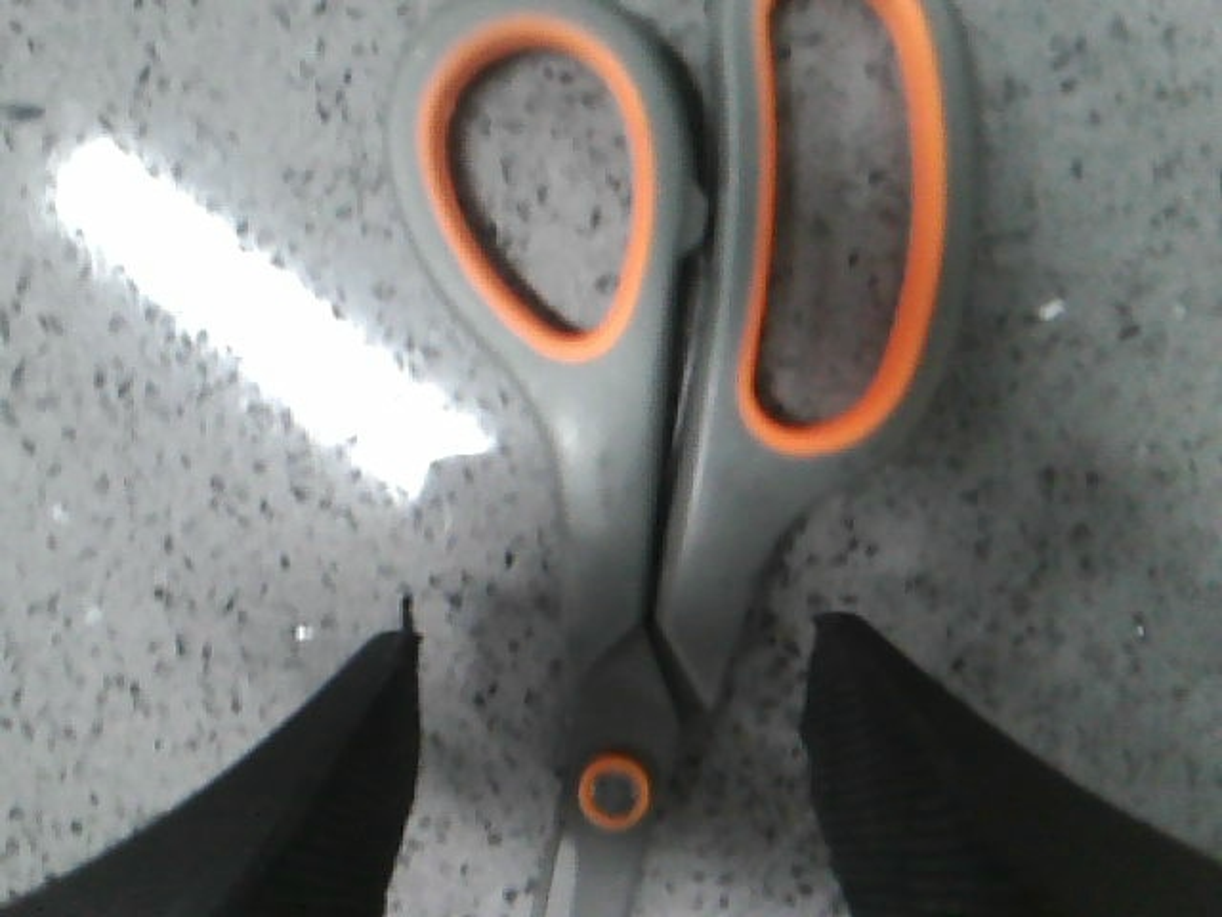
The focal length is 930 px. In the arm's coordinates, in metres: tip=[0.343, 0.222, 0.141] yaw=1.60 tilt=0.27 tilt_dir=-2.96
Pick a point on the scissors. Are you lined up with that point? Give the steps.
Scissors: pixel (684, 478)
Where the gripper would land: (627, 650)
Error right in the image ≈ 0.009 m
Error up in the image ≈ 0.025 m
Image right, in the arm's axes = (cos(yaw), sin(yaw)) = (cos(1.60), sin(1.60)) = (-0.029, 1.000)
Image up, in the arm's axes = (-sin(yaw), cos(yaw)) = (-1.000, -0.029)
Move = error right · image right + error up · image up = 0.009 · (-0.029, 1.000) + 0.025 · (-1.000, -0.029) = (-0.025, 0.008) m
Target = tip + move = (0.343, 0.222) + (-0.025, 0.008) = (0.318, 0.230) m
Length of the move = √((-0.025)² + 0.008²) = 0.026 m
Lined up (within 0.02 m)? 0.026 ≥ 0.02, so no
